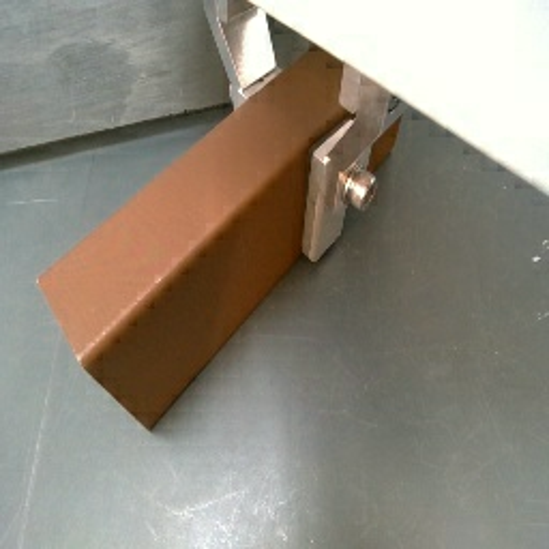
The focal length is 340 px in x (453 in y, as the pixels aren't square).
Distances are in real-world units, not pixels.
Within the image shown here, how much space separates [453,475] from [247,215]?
0.293ft

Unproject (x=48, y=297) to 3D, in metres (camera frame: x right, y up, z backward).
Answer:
(-0.064, -0.004, -0.097)

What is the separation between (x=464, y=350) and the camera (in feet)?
0.398

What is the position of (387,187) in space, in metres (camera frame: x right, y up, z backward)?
(0.057, 0.032, -0.162)

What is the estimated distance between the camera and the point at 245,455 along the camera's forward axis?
11.3cm

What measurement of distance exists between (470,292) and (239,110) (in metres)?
0.105

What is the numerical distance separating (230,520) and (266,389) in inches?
1.34

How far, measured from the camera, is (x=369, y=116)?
4.88 inches

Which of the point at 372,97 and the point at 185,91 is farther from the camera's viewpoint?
the point at 185,91

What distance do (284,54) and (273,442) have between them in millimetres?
156

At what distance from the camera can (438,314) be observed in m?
0.129

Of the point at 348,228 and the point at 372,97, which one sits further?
the point at 348,228

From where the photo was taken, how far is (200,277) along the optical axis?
0.108 meters

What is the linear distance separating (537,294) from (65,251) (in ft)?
0.681

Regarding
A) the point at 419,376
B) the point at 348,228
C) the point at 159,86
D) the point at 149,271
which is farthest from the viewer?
the point at 159,86

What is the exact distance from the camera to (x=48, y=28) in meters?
0.184

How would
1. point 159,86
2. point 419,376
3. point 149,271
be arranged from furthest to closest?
1. point 159,86
2. point 419,376
3. point 149,271

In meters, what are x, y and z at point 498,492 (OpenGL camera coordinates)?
(0.070, -0.049, -0.101)

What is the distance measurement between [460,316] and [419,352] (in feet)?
0.068

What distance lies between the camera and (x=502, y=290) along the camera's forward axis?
5.14 inches

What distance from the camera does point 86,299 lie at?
0.096 meters

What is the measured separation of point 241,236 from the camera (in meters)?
0.113
